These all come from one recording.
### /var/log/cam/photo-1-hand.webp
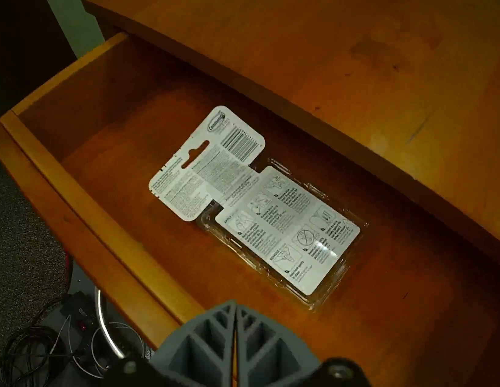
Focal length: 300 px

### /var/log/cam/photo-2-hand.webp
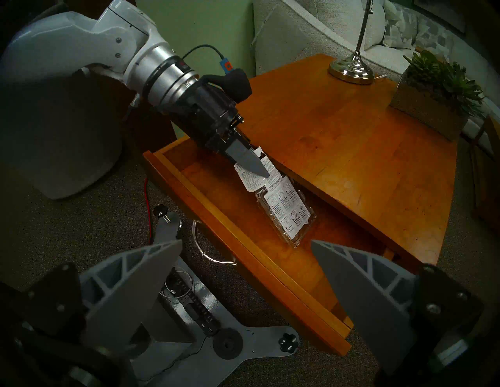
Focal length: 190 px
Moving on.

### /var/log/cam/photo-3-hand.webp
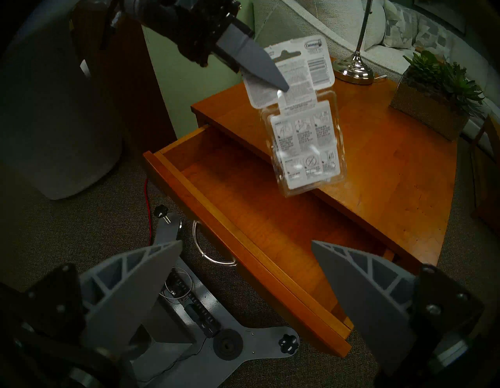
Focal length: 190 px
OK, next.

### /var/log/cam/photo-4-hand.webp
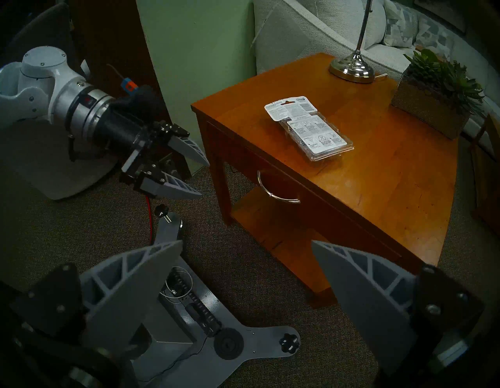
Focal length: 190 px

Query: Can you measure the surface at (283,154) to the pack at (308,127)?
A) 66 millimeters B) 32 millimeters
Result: A)
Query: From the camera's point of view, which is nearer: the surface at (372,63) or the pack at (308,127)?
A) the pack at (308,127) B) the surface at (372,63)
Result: A)
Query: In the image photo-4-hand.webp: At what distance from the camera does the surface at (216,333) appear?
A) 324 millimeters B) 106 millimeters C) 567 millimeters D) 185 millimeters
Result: C)
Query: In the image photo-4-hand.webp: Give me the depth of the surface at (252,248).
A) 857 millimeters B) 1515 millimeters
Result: A)
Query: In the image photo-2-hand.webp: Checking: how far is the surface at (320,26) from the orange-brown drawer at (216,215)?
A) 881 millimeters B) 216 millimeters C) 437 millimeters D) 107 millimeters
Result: A)
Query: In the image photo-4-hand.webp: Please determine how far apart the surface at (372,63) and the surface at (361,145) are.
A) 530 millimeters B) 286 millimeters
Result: A)
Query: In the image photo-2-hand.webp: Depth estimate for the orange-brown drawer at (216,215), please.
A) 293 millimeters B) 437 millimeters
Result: A)
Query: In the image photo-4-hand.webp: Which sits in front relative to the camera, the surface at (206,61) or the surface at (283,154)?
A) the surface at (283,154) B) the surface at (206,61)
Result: A)
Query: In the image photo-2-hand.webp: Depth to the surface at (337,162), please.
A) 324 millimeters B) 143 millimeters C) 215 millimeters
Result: A)
